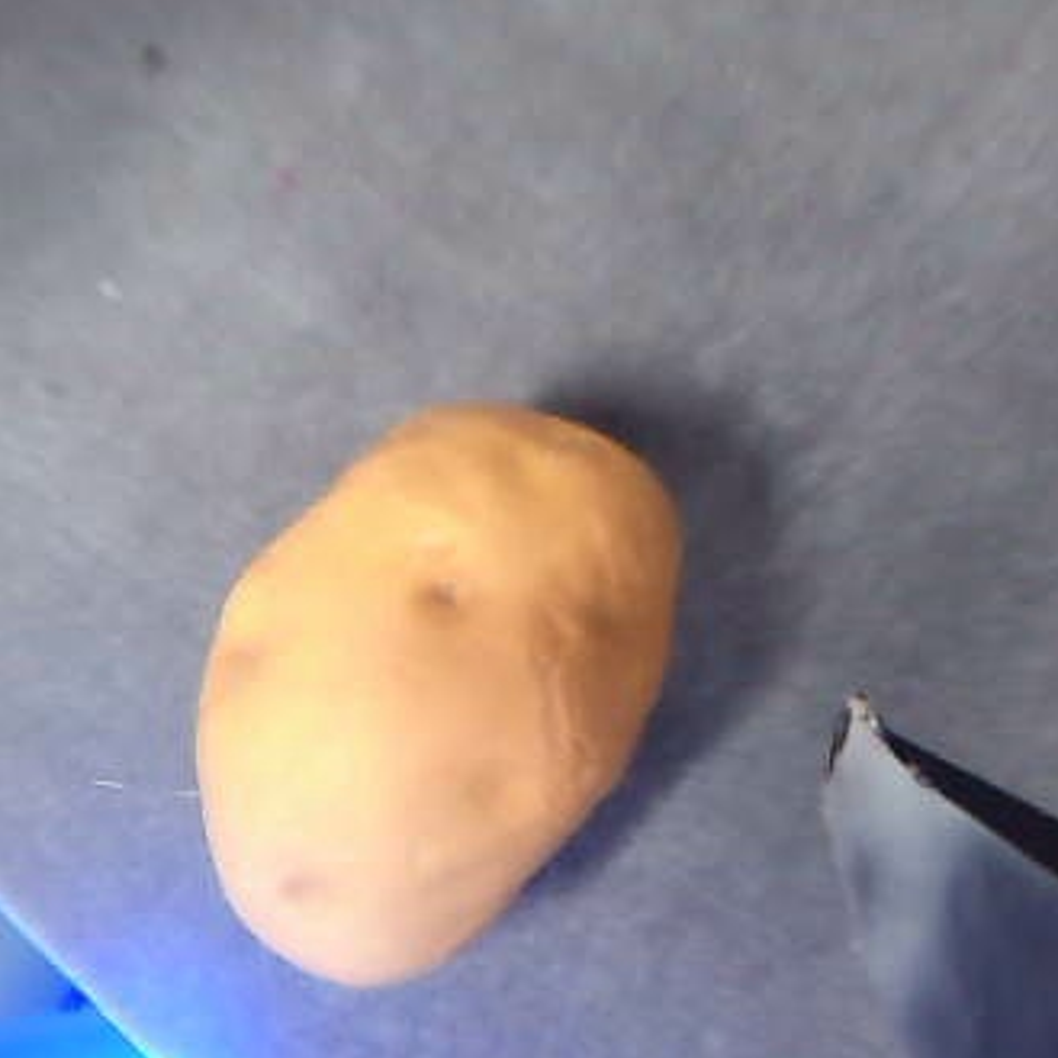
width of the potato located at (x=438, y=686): 2.4 in
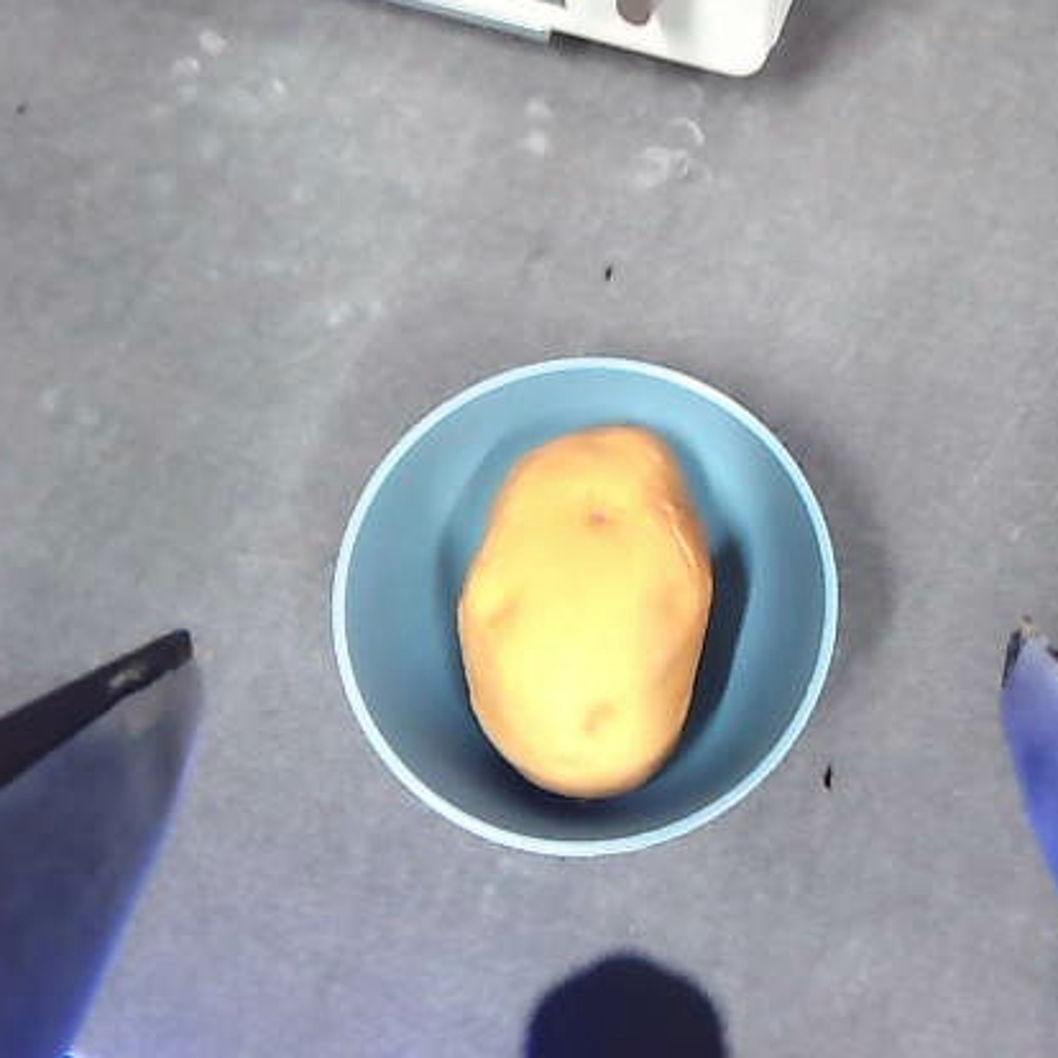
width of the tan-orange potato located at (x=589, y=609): 2.3 in
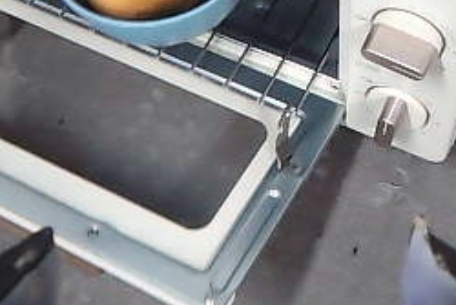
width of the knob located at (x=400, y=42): 1.4 in
